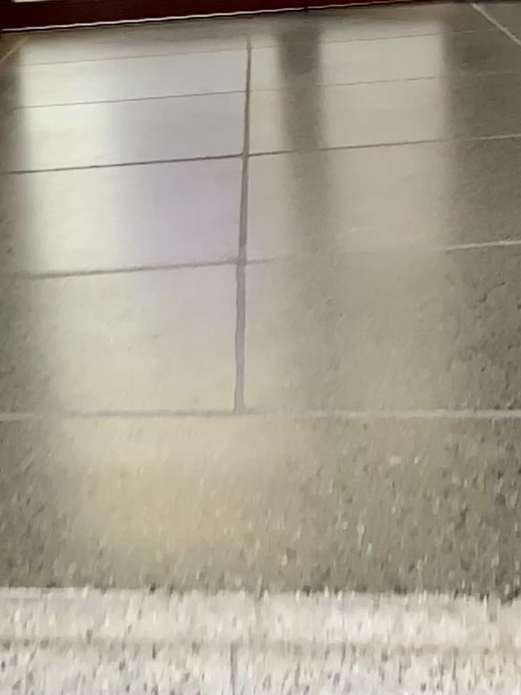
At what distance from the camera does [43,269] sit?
7.02ft

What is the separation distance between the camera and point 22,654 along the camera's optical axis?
138 centimetres

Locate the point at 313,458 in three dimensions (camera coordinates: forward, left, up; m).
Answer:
(1.48, -0.05, -0.11)

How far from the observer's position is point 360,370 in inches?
66.1

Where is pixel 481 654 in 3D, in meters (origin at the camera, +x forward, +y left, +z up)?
(1.29, -0.19, -0.26)

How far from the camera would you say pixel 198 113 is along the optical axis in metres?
3.17

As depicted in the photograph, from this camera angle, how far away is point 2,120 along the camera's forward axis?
10.7 feet

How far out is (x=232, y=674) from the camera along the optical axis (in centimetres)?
134

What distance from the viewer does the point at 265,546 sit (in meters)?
1.31

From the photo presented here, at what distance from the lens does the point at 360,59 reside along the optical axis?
3.72 metres

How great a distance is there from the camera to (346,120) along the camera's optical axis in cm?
297

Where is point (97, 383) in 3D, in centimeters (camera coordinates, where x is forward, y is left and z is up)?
(171, 19, -4)
